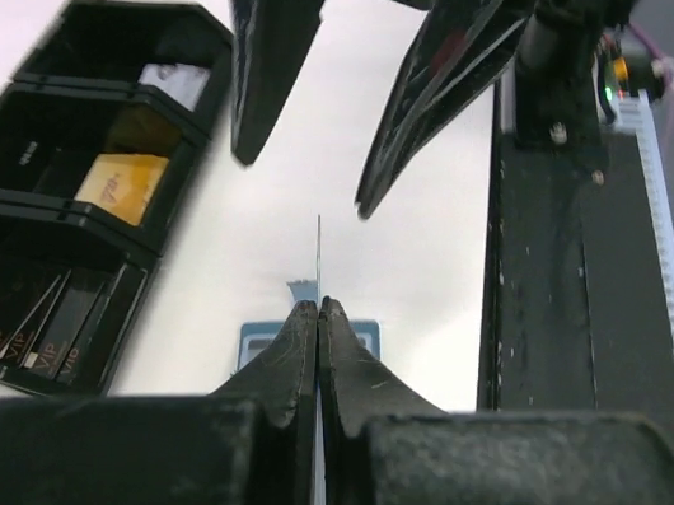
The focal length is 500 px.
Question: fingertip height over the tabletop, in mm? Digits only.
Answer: 210

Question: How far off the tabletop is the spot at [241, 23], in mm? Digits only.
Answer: 258

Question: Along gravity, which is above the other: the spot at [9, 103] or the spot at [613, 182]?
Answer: spot at [9, 103]

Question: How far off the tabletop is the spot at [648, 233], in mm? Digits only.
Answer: 0

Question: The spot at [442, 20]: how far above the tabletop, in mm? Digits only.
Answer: 266

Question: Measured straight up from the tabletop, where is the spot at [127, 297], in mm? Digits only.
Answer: 35

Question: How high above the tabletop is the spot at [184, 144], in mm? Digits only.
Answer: 41

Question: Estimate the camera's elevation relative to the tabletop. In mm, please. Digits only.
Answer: 347

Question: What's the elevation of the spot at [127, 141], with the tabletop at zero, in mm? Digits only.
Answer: 27

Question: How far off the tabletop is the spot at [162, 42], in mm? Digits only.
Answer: 41

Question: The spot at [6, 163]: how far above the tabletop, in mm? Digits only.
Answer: 42

